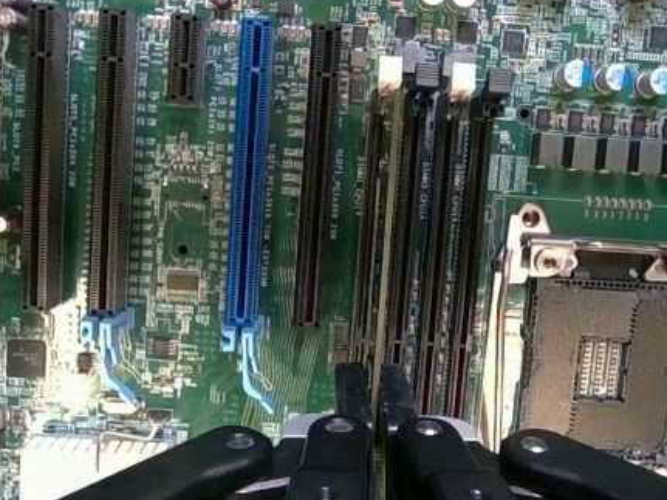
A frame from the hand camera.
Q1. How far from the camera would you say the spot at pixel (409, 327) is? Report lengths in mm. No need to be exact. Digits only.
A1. 192

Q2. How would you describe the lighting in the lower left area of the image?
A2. Bright and overexposed

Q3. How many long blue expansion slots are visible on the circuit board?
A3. One

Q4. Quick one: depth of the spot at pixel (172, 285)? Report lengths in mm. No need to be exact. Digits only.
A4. 187

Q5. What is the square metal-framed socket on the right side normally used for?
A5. Holding a computer processor

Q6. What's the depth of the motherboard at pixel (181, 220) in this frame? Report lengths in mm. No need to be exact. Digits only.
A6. 185

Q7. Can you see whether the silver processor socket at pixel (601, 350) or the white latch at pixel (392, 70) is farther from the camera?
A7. silver processor socket

